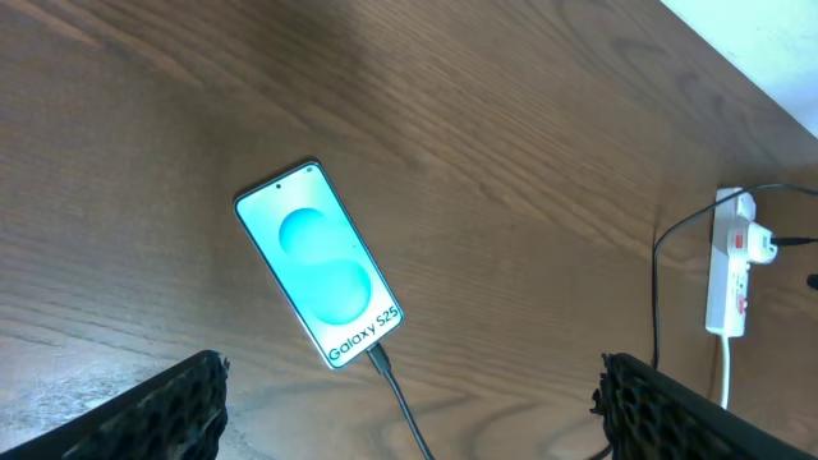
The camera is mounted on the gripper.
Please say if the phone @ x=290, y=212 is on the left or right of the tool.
Left
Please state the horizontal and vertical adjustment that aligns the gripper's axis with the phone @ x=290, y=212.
Left: 8.7 centimetres; down: 4.7 centimetres
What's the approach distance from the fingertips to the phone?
Approx. 20.2 centimetres
